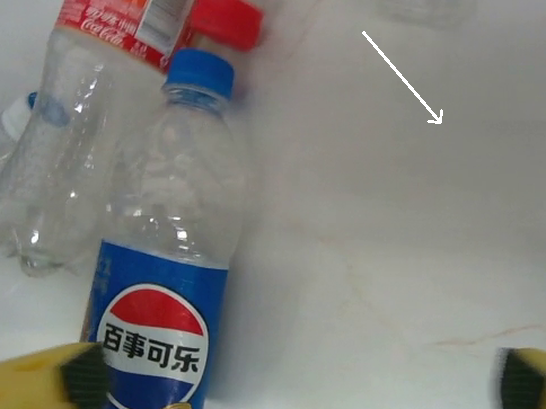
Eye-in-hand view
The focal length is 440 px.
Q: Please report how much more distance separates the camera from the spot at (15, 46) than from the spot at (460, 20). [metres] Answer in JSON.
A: {"value_m": 0.177}
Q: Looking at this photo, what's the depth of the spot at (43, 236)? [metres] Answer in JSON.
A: {"value_m": 0.214}
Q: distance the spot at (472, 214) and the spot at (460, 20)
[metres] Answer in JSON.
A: {"value_m": 0.077}
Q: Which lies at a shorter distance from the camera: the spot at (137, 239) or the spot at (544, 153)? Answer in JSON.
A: {"value": "spot at (544, 153)"}
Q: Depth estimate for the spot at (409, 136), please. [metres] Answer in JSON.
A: {"value_m": 0.175}
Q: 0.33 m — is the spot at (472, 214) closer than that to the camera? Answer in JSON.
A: {"value": true}
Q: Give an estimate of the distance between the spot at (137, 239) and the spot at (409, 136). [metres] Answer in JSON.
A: {"value_m": 0.116}
